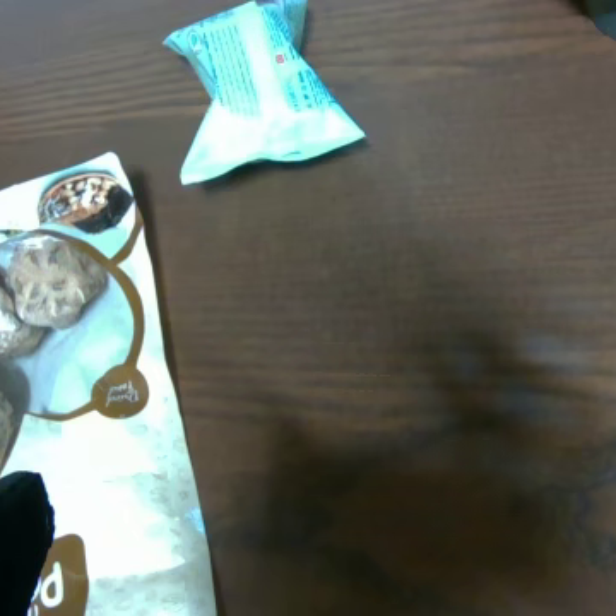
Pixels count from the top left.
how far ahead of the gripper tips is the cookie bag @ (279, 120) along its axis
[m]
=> 0.199
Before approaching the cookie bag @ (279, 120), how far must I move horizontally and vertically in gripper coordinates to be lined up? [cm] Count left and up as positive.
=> [+1.5, +3.7]
